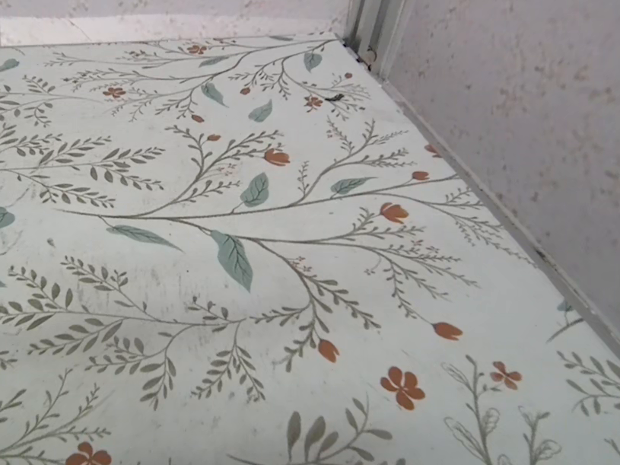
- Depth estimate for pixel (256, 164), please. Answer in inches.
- Close to 12.3 inches.
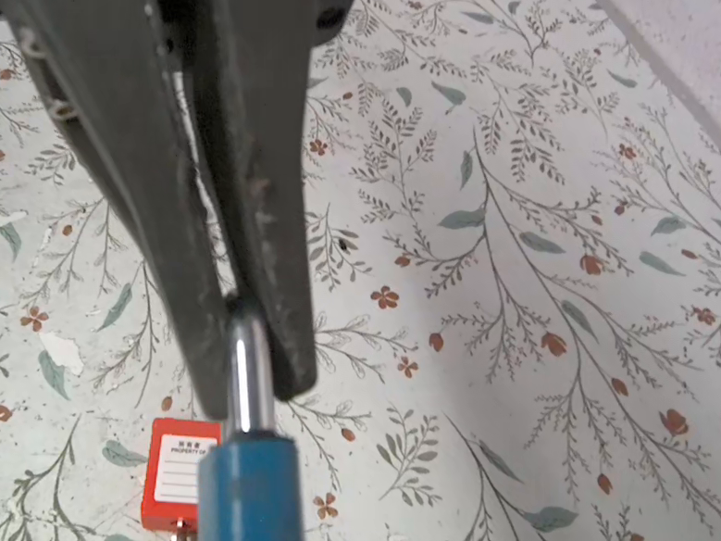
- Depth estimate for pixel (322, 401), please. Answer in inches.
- Close to 13.6 inches.
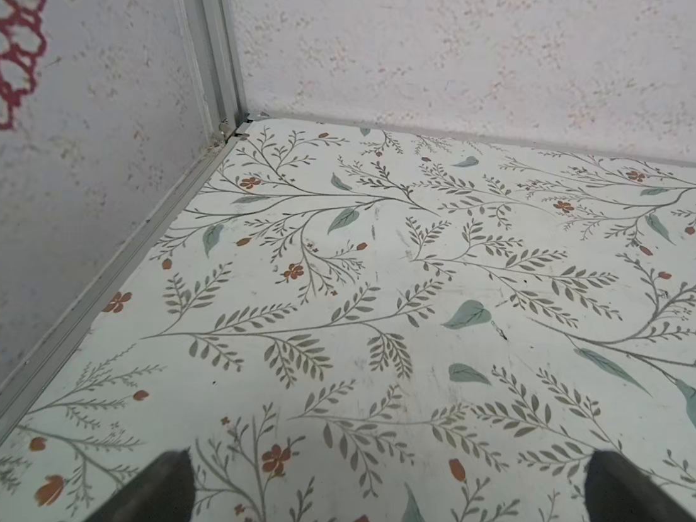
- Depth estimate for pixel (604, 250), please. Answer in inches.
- Close to 11.6 inches.
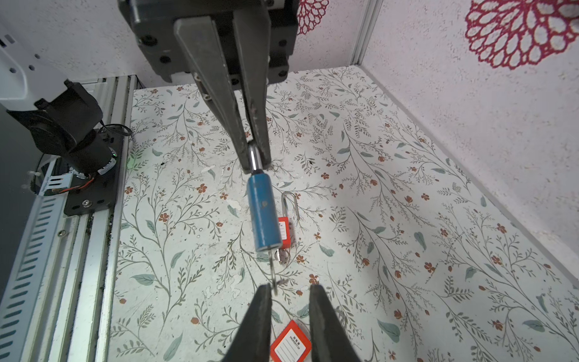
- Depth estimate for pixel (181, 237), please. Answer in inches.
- Close to 14.1 inches.
